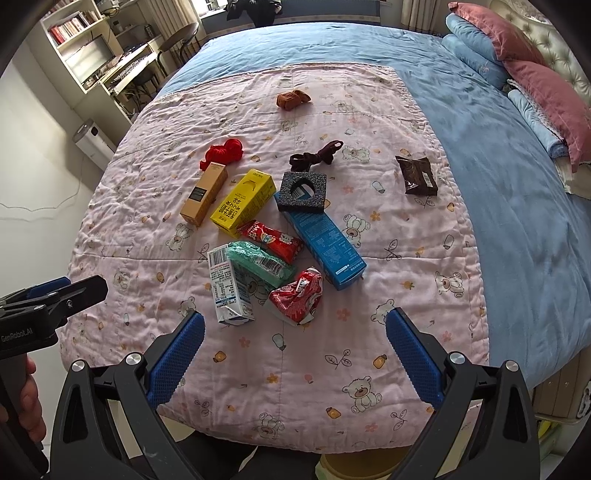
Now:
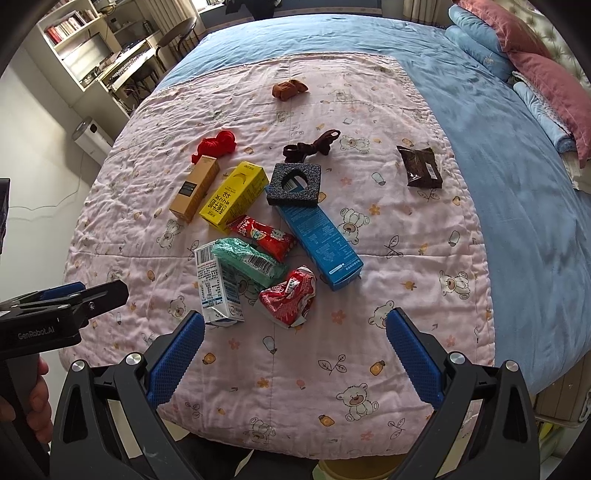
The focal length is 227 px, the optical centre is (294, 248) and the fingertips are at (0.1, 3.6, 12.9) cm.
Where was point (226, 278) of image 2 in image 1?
[238, 279]
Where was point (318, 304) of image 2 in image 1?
[324, 302]
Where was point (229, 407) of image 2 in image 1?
[239, 403]
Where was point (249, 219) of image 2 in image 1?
[259, 224]
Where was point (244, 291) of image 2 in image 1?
[254, 292]
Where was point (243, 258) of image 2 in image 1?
[255, 260]
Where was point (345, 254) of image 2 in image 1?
[350, 256]
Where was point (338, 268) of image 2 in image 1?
[343, 269]
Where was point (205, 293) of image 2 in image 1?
[219, 293]
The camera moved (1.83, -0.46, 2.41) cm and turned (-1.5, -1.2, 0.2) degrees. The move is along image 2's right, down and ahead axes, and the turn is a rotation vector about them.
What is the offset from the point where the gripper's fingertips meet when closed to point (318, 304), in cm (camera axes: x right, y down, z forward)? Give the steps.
Same point in image 1: (324, 302)
Lens distortion: small
With the camera's turn undone = (324, 302) rotated by (1.5, 1.2, -0.2) degrees = (329, 296)
Parallax in x = 329 − 318 = 11 px
Pixels from centre = 329 − 294 = 35 px
Depth = (focal length × move right − pixels from centre × move ahead) / parallax = (227 × 1.83 − 35 × 2.41) / 11 = (415.41 − 84.35) / 11 = 331.06 / 11 = 30.1 cm
Right of the camera ≈ 3.3 cm
Down from the camera ≈ 7.6 cm
Offset = (right, down, depth) − fingertips = (3.3, 7.6, 30.1) − (0.1, 3.6, 12.9) = (3.2, 4.0, 17.2) cm
Is that point where the fingertips would close? no
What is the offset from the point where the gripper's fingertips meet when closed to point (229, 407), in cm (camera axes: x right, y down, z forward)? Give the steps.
Same point in image 1: (239, 403)
Lens distortion: too large to triangulate
Depth by eye ≈ 27.1 cm
Right of the camera ≈ -9.8 cm
Down from the camera ≈ 24.1 cm
Offset = (right, down, depth) − fingertips = (-9.8, 24.1, 27.1) − (0.1, 3.6, 12.9) = (-9.9, 20.5, 14.2) cm
Is that point where the fingertips would close? no
